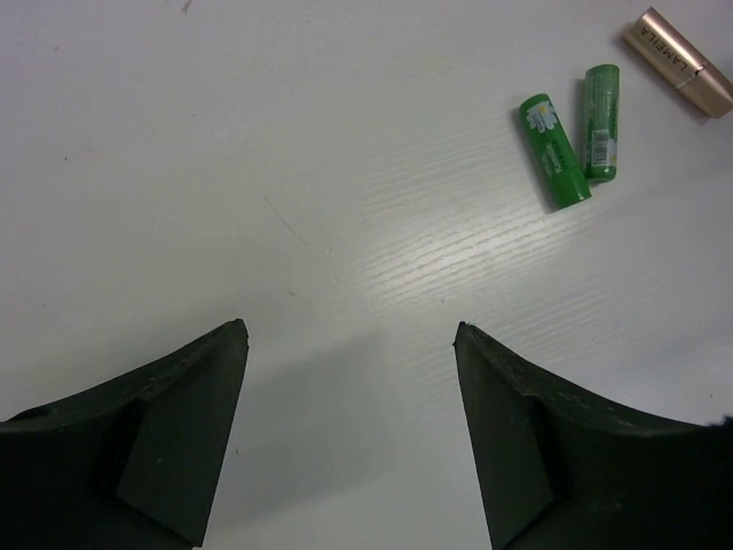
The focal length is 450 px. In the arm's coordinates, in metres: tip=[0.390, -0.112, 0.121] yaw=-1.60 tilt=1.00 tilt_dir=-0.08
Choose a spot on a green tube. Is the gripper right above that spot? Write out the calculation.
Green tube: pixel (564, 177)
Where the gripper would land: (344, 332)
Offset right in the image: about 0.128 m
Offset up in the image: about 0.089 m
Image right, in the arm's axes = (cos(yaw), sin(yaw)) = (cos(-1.60), sin(-1.60)) = (-0.029, -1.000)
Image up, in the arm's axes = (-sin(yaw), cos(yaw)) = (1.000, -0.029)
Move = offset right * image right + offset up * image up = 0.128 * (-0.029, -1.000) + 0.089 * (1.000, -0.029) = (0.085, -0.131) m
Target = tip + move = (0.390, -0.112) + (0.085, -0.131) = (0.475, -0.243) m
Length of the move = sqrt(0.085^2 + (-0.131)^2) = 0.156 m
Lined up (within 0.02 m)? 0.156 >= 0.02, so no
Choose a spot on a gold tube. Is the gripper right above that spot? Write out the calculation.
Gold tube: pixel (653, 37)
Where the gripper would land: (344, 332)
Offset right in the image: about 0.187 m
Offset up in the image: about 0.177 m
Image right, in the arm's axes = (cos(yaw), sin(yaw)) = (cos(-1.60), sin(-1.60)) = (-0.029, -1.000)
Image up, in the arm's axes = (-sin(yaw), cos(yaw)) = (1.000, -0.029)
Move = offset right * image right + offset up * image up = 0.187 * (-0.029, -1.000) + 0.177 * (1.000, -0.029) = (0.172, -0.192) m
Target = tip + move = (0.390, -0.112) + (0.172, -0.192) = (0.562, -0.304) m
Length of the move = sqrt(0.172^2 + (-0.192)^2) = 0.258 m
Lined up (within 0.02 m)? 0.258 >= 0.02, so no
